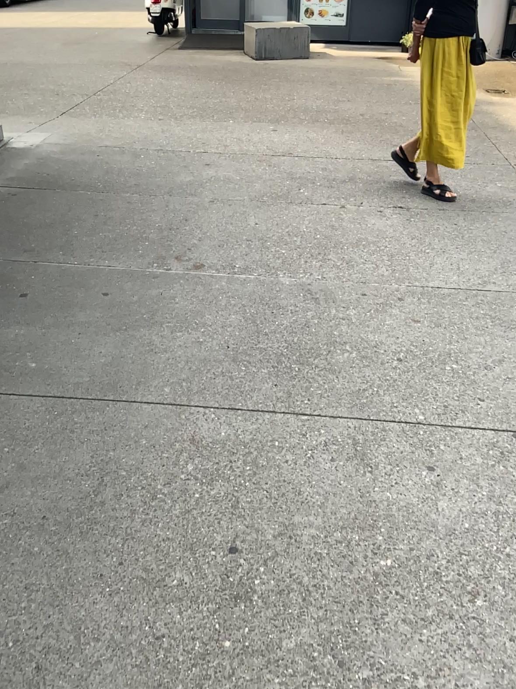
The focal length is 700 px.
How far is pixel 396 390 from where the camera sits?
2.54 meters

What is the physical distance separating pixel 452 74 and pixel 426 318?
6.03 feet

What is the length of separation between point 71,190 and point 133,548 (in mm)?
3135

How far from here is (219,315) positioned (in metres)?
3.03

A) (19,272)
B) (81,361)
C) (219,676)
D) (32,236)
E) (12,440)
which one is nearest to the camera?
(219,676)

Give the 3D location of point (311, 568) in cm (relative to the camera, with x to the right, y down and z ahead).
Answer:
(13, 57, 181)

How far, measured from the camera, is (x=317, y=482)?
211cm

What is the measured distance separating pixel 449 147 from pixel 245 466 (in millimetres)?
2858

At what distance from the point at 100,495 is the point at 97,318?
1.12m

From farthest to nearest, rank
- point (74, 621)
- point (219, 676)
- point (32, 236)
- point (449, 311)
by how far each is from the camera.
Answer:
1. point (32, 236)
2. point (449, 311)
3. point (74, 621)
4. point (219, 676)

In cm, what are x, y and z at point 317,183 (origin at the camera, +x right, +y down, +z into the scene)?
(40, -108, 466)

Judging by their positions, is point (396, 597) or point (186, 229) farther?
point (186, 229)

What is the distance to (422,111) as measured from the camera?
420cm

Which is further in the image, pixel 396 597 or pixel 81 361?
pixel 81 361

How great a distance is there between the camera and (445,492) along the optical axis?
2.07 meters

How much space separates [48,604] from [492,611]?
1.06 metres

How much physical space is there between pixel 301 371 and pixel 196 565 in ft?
3.28

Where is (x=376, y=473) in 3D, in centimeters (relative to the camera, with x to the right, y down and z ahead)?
(36, 39, 215)

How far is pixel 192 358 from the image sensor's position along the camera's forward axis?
8.90 feet

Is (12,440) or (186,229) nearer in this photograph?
(12,440)

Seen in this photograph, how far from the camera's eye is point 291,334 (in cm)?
289

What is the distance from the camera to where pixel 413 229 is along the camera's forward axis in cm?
399

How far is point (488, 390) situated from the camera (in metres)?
2.55
